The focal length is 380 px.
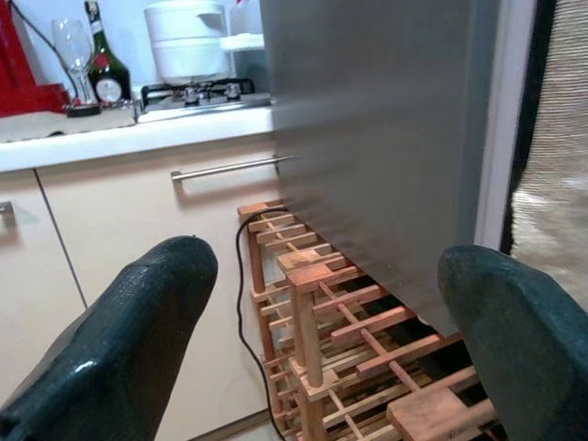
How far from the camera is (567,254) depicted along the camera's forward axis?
10.53 inches

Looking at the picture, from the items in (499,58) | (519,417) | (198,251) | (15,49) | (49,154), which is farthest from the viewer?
(15,49)

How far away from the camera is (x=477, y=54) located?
24.3 centimetres

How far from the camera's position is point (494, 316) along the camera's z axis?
7.8 cm

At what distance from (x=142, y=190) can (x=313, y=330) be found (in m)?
0.356

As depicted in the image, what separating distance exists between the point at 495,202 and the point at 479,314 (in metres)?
0.195

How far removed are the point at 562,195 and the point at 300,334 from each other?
1.167 feet

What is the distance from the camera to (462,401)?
0.296 m

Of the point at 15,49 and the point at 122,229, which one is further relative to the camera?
the point at 15,49

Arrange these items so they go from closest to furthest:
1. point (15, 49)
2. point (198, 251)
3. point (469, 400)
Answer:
point (198, 251) < point (469, 400) < point (15, 49)

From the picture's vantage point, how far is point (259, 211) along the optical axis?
2.196 feet

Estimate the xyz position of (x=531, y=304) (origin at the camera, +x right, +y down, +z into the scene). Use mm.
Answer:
(43, 16, 68)

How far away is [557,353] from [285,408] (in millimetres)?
898

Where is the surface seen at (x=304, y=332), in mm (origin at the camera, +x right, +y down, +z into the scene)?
(9, 147, 489)

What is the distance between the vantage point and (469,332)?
8.7 centimetres

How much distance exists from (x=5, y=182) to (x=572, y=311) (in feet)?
2.195

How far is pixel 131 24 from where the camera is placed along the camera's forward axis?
3.220 feet

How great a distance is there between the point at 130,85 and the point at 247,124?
0.505 m

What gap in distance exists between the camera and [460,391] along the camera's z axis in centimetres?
30.4

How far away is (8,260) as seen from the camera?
57.6cm

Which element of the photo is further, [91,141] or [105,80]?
[105,80]

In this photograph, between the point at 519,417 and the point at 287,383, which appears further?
the point at 287,383

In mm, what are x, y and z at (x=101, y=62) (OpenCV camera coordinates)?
(-474, -378, 898)
